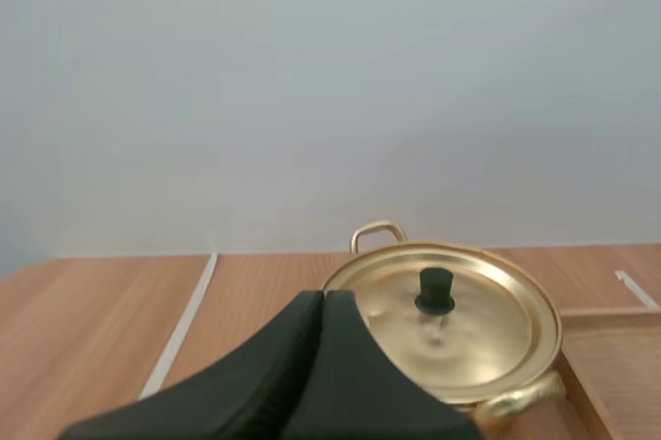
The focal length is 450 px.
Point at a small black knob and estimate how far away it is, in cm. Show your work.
Pixel: (433, 301)
Edges: (434, 267), (434, 314)
Apparent size = 314 − 267 = 47 px
Physical size ≈ 3.2 cm
Depth = focal length × physical size / apparent size = 450 × 3.2 / 47 = 30.6 cm
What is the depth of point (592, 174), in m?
0.500
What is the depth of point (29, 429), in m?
0.307
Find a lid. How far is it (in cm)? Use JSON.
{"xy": [466, 324], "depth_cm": 29.3}
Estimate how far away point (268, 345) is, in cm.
8.6
